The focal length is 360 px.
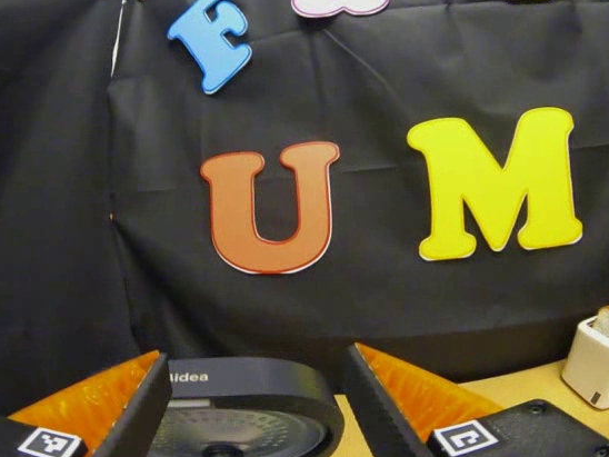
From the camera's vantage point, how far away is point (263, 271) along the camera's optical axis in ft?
2.431

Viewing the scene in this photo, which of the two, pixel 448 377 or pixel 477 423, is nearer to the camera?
pixel 477 423

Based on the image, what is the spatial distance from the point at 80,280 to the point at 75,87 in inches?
22.88

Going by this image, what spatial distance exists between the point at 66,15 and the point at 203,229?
0.807 m

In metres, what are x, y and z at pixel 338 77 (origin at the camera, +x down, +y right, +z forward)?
(-0.348, 0.077, 0.659)

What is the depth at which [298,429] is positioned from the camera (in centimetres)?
26.1

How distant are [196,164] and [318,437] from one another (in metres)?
0.707

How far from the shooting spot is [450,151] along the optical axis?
590 mm

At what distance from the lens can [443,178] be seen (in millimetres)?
605

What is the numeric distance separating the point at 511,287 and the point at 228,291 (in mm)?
592

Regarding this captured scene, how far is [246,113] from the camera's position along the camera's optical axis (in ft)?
2.448

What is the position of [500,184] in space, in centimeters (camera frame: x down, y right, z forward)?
(-8.3, 35.8, 56.4)

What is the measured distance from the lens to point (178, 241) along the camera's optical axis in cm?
78.4

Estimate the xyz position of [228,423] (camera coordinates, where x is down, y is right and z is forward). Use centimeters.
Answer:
(18.5, -5.7, 24.8)

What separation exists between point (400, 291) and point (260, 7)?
31.34 inches

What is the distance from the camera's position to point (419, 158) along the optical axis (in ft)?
2.029

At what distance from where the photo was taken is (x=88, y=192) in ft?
2.523

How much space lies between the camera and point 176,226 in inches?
30.98

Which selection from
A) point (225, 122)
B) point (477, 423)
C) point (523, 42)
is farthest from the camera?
point (225, 122)

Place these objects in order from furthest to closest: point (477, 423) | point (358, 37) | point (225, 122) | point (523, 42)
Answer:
point (225, 122)
point (358, 37)
point (523, 42)
point (477, 423)

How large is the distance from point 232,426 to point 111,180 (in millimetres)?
800

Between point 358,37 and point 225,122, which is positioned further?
point 225,122
